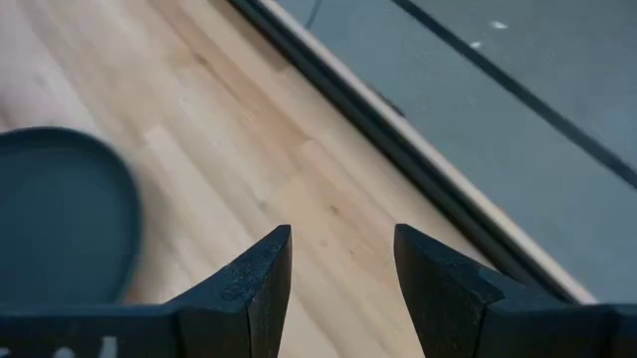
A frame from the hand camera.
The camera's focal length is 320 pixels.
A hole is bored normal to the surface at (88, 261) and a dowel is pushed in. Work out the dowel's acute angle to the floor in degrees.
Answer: 89
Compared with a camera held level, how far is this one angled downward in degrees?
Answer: 68
